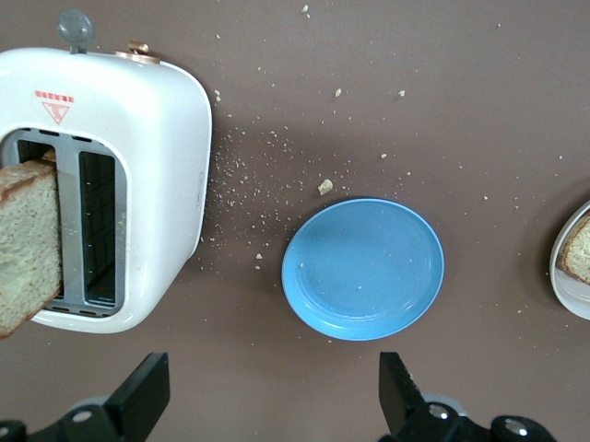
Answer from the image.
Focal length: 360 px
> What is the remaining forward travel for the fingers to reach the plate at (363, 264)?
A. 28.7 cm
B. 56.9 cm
A.
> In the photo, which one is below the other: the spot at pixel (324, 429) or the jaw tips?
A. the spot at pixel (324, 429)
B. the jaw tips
A.
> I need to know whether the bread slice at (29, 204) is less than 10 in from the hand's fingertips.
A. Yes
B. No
A.
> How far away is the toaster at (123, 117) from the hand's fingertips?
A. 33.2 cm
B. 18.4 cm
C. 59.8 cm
B.
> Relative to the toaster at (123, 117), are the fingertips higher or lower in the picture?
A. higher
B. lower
B.
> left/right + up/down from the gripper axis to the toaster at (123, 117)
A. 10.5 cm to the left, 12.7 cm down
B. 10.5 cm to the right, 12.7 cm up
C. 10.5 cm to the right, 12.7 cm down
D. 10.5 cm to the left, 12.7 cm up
D.
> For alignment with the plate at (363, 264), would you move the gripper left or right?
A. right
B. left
A.
